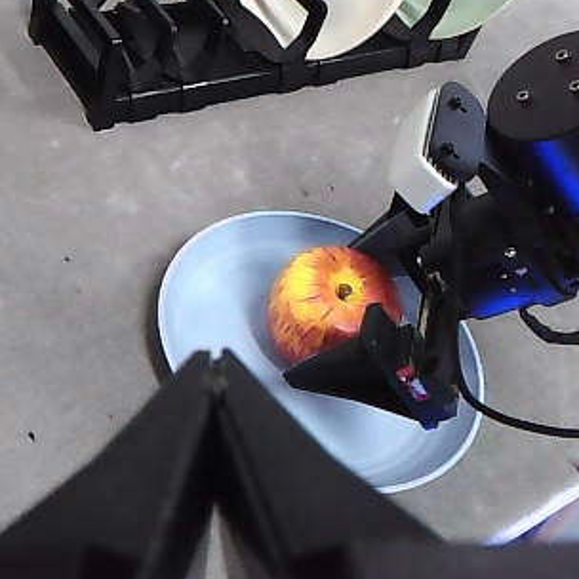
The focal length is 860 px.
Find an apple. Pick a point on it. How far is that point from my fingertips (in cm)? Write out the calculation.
Where the fingertips would meet: at (219, 410), depth: about 12.3 cm
Apple: at (322, 292), depth: about 47.5 cm
Forward = object depth - fingertip depth = 47.5 - 12.3 = 35.2 cm
Right of the fingertips: about 6.0 cm
Down from the fingertips: about 2.0 cm
Total distance = sqrt(forward^2 + right^2 + down^2) = sqrt(35.2^2 + 6.0^2 + 2.0^2) = 35.8 cm
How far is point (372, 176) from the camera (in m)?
0.657
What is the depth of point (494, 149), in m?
0.394
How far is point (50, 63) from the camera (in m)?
0.654
